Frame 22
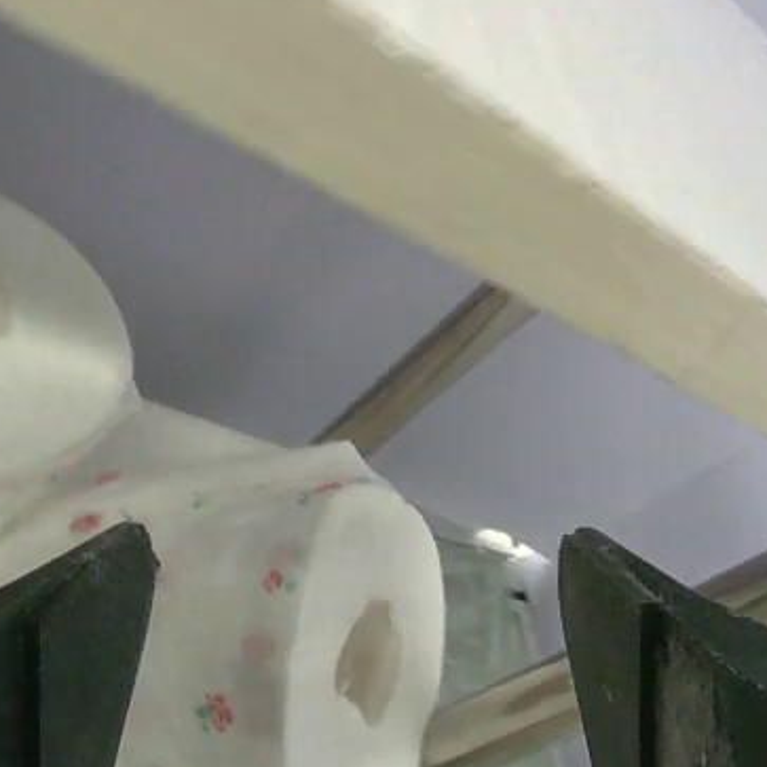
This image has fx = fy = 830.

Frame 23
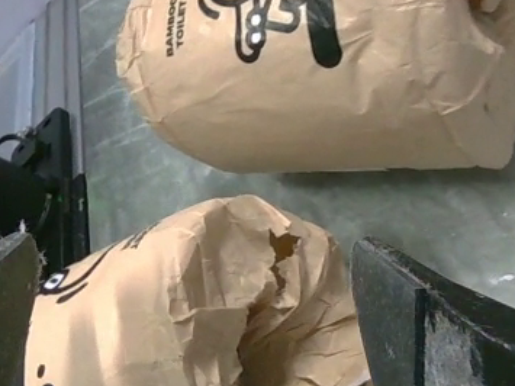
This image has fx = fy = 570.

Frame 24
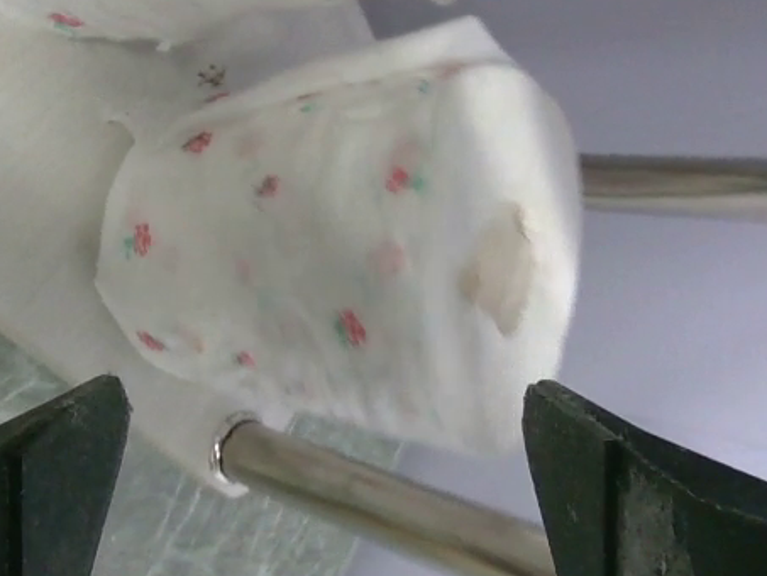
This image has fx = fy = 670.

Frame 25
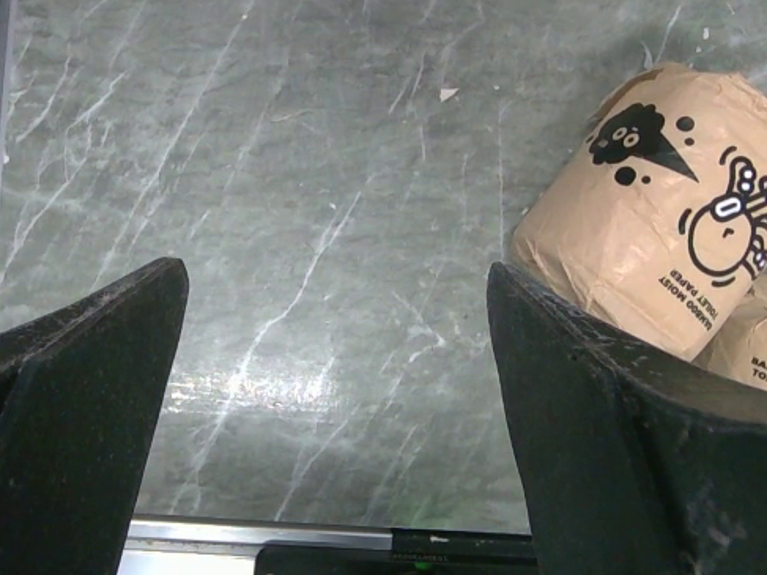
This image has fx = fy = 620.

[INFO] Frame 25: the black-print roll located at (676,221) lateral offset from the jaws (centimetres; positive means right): 14.1
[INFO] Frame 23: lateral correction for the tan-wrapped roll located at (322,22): right
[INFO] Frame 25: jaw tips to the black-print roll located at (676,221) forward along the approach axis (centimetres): 9.2
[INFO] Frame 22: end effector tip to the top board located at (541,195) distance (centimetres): 8.3
